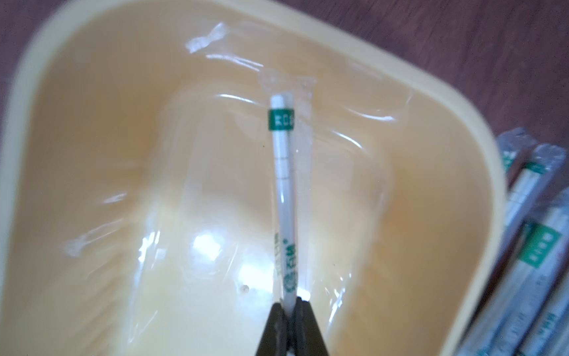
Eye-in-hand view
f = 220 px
Input: The surface at x=553, y=259 is how far from the surface at x=537, y=25?
Output: 14.5 cm
Input: From the camera, how far is the surface at x=337, y=159?
Output: 13.5 cm
Input: What is the direct line distance between the surface at x=234, y=354 and the surface at x=388, y=200?
Output: 14.2 cm
Input: Work out how far the surface at x=553, y=259 is from the camera's viewpoint.
Output: 14.6 cm
Input: Which is farther from the spot the photo was taken from, the surface at x=208, y=97 or the surface at x=515, y=260?
Output: the surface at x=515, y=260
